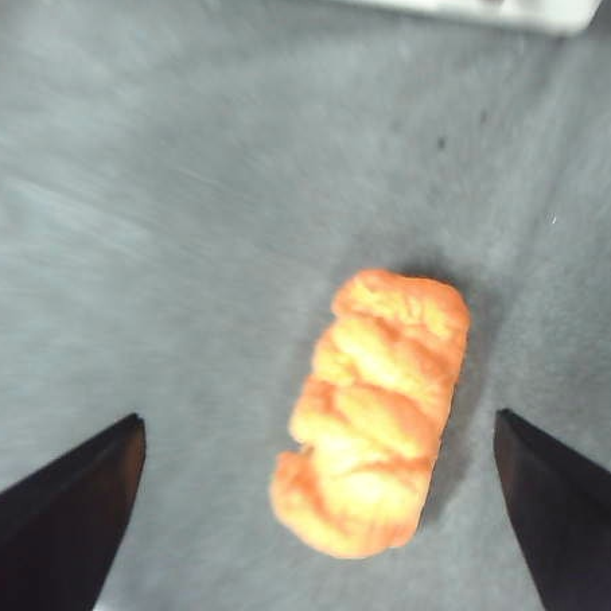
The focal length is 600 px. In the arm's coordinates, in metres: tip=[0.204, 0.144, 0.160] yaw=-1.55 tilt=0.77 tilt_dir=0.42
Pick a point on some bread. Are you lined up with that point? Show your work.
Bread: at (373, 409)
Going straight down, the gripper lands at: (424, 460)
Gap right in the image: about -0.016 m
Gap up in the image: about 0.017 m
Image right, in the arm's axes = (cos(yaw), sin(yaw)) = (cos(-1.55), sin(-1.55)) = (0.021, -1.000)
Image up, in the arm's axes = (-sin(yaw), cos(yaw)) = (1.000, 0.021)
Move = gap right * image right + gap up * image up = -0.016 * (0.021, -1.000) + 0.017 * (1.000, 0.021) = (0.017, 0.016) m
Target = tip + move = (0.204, 0.144) + (0.017, 0.016) = (0.221, 0.160) m
Distance to move = sqrt(0.017^2 + 0.016^2) = 0.023 m
Lined up (within 0.02 m)? 0.023 >= 0.02, so no
